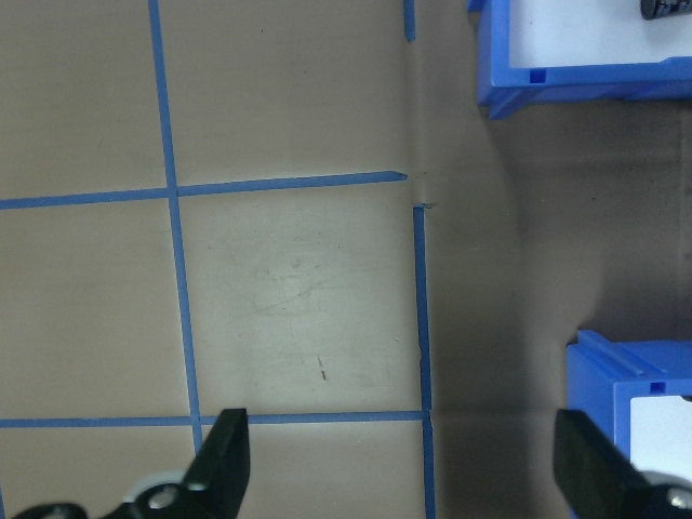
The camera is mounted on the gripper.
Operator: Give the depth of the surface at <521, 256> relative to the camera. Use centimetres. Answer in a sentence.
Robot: It's 47.2 cm away.
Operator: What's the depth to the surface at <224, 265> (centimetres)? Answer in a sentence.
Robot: It's about 50.2 cm away.
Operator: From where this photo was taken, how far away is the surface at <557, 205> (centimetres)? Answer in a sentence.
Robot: Its depth is about 46.4 cm.
